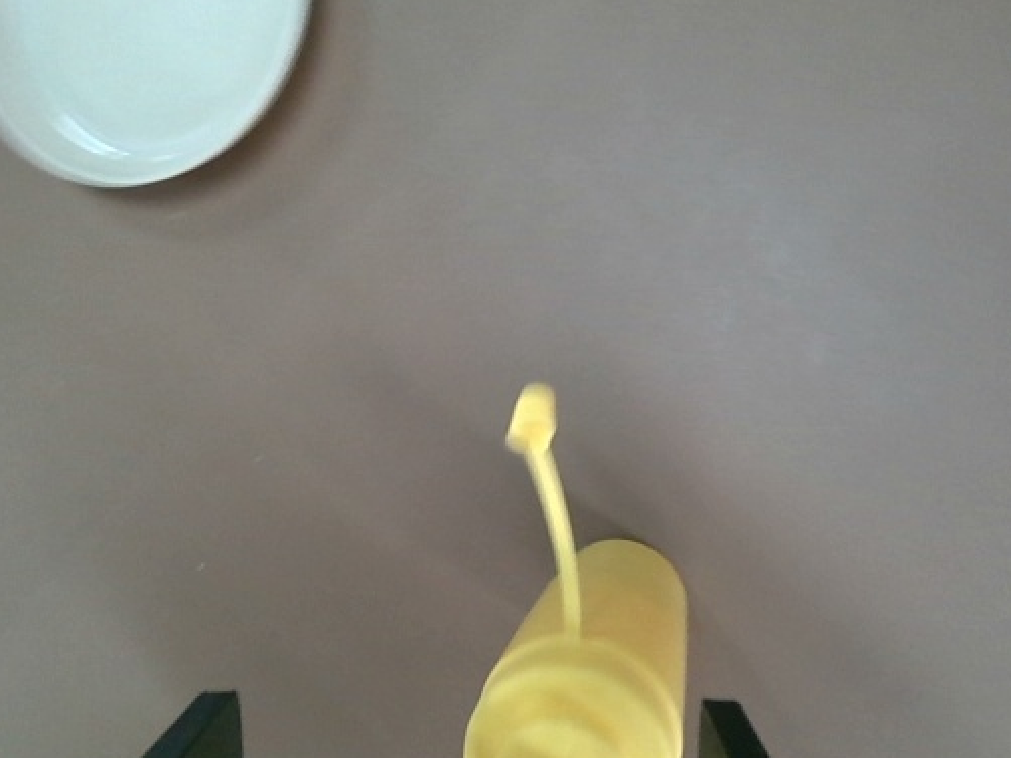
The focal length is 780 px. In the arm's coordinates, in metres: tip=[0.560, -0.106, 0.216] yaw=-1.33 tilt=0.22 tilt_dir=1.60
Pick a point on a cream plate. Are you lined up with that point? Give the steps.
Cream plate: at (131, 47)
Spot straight below the gripper: (596, 524)
Gap right in the image: about -0.239 m
Gap up in the image: about 0.245 m
Image right, in the arm's axes = (cos(yaw), sin(yaw)) = (cos(-1.33), sin(-1.33)) = (0.238, -0.971)
Image up, in the arm's axes = (-sin(yaw), cos(yaw)) = (0.971, 0.238)
Move = gap right * image right + gap up * image up = -0.239 * (0.238, -0.971) + 0.245 * (0.971, 0.238) = (0.181, 0.290) m
New position = tip + move = (0.560, -0.106) + (0.181, 0.290) = (0.741, 0.184) m
Distance to move = sqrt(0.181^2 + 0.290^2) = 0.342 m
Lined up (within 0.02 m)? 0.342 >= 0.02, so no
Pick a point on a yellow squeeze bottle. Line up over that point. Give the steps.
Yellow squeeze bottle: at (574, 752)
Spot straight below the gripper: (596, 524)
Gap right in the image: about 0.013 m (measured parallel to the ground, though from here the point appears left of the landing spot)
Gap up in the image: about -0.030 m
Image right, in the arm's axes = (cos(yaw), sin(yaw)) = (cos(-1.33), sin(-1.33)) = (0.238, -0.971)
Image up, in the arm's axes = (-sin(yaw), cos(yaw)) = (0.971, 0.238)
Move = gap right * image right + gap up * image up = 0.013 * (0.238, -0.971) + (-0.030) * (0.971, 0.238) = (-0.026, -0.020) m
New position = tip + move = (0.560, -0.106) + (-0.026, -0.020) = (0.534, -0.126) m
Distance to move = sqrt((-0.026)^2 + (-0.020)^2) = 0.033 m
Already lined up (within 0.02 m)? 0.033 >= 0.02, so no
